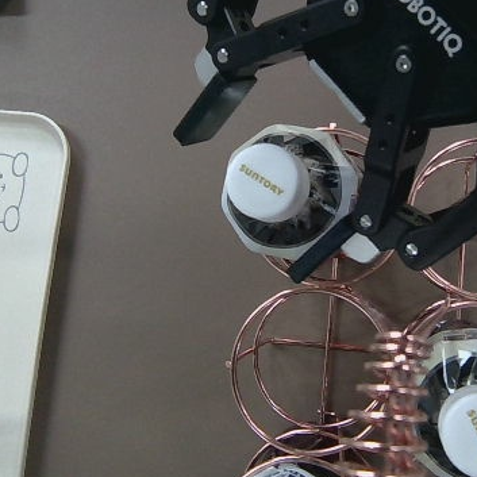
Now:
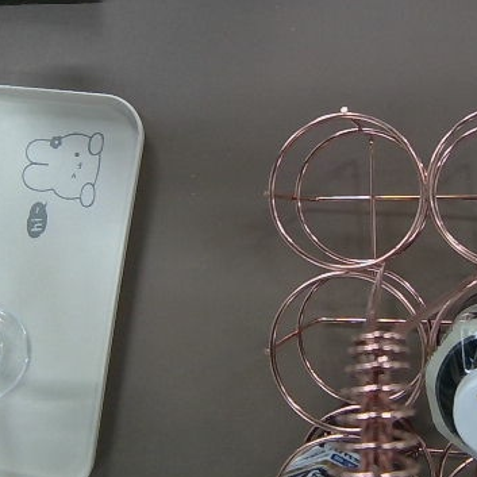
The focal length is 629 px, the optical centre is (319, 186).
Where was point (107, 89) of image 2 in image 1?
[32, 106]
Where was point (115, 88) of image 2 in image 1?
[40, 104]
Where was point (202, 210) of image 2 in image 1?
[133, 231]
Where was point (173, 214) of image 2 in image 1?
[103, 236]
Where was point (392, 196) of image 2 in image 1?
hidden
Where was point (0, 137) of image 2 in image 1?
out of view
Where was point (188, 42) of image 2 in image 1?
[117, 56]
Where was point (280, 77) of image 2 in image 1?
hidden
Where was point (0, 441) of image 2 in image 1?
out of view
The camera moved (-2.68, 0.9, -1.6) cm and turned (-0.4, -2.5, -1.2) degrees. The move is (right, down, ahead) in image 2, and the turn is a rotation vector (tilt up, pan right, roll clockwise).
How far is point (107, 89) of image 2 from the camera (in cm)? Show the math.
Match in image 1: (32, 106)
Lens distortion: small
Corrected for the turn = (32, 106) rotated by (0.4, 2.5, 1.2) degrees = (66, 97)
Disparity in x = 66 - 107 = -41 px
Pixels from centre = 66 - 319 = -253 px
Depth = (focal length * move right - pixels from centre * move ahead) / disparity = (629 * (-2.68) - (-253) * (-1.6)) / (-41) = (-1685.72 - 404.8) / (-41) = -2090.52 / (-41) = 51.0 cm
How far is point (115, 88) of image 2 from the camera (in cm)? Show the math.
Match in image 1: (40, 104)
Lens distortion: small
Corrected for the turn = (40, 104) rotated by (0.4, 2.5, 1.2) degrees = (74, 96)
Disparity in x = 74 - 115 = -41 px
Pixels from centre = 74 - 319 = -245 px
Depth = (focal length * move right - pixels from centre * move ahead) / disparity = (629 * (-2.68) - (-245) * (-1.6)) / (-41) = (-1685.72 - 392) / (-41) = -2077.72 / (-41) = 50.7 cm
